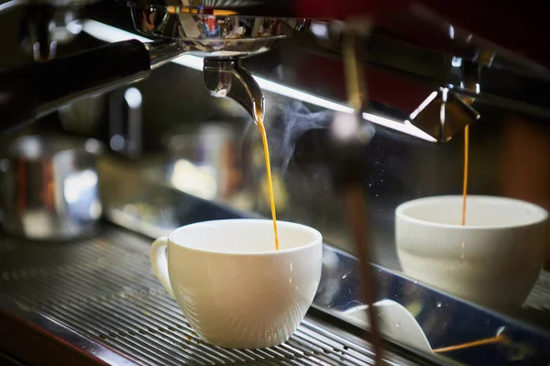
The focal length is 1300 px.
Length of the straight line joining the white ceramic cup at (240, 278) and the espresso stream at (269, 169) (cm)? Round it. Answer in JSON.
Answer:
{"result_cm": 6}
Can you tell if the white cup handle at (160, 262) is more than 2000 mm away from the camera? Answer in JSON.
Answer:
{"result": false}
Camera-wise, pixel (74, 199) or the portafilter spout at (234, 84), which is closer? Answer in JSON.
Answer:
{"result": "portafilter spout at (234, 84)"}
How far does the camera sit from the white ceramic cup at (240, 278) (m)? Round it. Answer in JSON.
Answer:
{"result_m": 0.67}
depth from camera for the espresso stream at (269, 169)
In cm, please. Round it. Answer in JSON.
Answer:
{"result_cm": 69}
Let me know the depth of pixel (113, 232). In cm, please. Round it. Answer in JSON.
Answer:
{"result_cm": 94}
